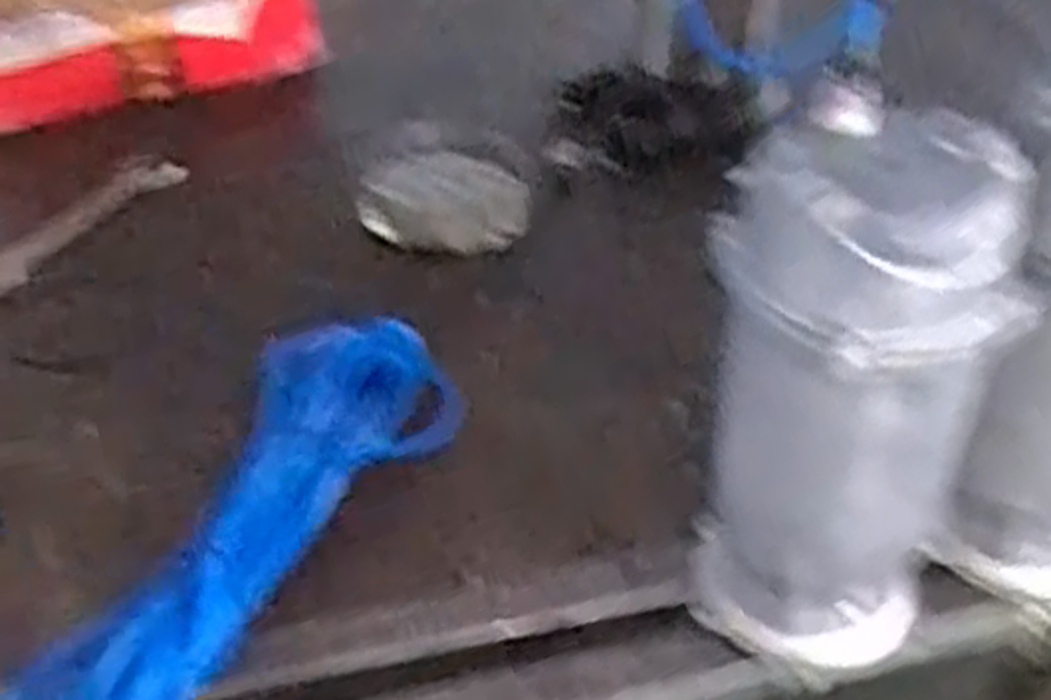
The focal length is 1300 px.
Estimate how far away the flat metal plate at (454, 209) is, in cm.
108.0
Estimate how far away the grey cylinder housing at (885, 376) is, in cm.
68.1
